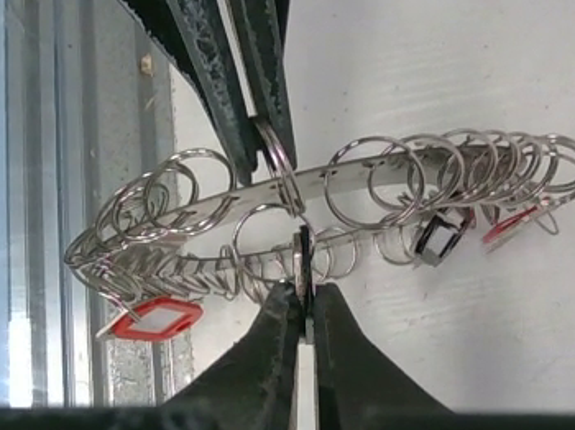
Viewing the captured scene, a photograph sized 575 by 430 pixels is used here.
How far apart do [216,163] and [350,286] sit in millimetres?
85

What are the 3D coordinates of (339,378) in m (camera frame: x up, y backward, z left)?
(-0.023, -0.089, -0.007)

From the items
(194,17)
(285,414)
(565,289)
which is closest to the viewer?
(285,414)

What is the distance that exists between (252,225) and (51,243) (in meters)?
0.102

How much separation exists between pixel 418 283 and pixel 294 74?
0.367 ft

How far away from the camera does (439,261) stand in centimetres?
26.0

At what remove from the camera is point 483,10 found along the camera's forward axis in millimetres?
284

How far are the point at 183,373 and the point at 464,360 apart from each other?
0.398 feet

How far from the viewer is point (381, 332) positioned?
0.871 feet

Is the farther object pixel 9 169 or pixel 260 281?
pixel 9 169

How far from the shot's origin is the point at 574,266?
253mm

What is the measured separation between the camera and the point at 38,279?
309mm

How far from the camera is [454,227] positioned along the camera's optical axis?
0.840 ft

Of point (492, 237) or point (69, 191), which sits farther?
point (69, 191)

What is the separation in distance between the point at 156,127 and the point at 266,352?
22.9 centimetres

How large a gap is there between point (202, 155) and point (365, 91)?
0.262 ft

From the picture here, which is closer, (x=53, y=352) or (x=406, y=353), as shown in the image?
(x=406, y=353)

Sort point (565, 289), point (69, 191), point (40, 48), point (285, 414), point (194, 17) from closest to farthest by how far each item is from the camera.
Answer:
point (285, 414), point (194, 17), point (565, 289), point (69, 191), point (40, 48)

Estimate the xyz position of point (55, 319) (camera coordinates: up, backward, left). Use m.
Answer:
(-0.049, -0.302, 0.108)

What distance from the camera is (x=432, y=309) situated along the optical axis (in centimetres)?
26.3

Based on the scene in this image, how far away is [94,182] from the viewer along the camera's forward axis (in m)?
0.313

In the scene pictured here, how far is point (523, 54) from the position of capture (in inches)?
10.87

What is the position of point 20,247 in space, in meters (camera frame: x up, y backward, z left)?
(-0.016, -0.315, 0.129)
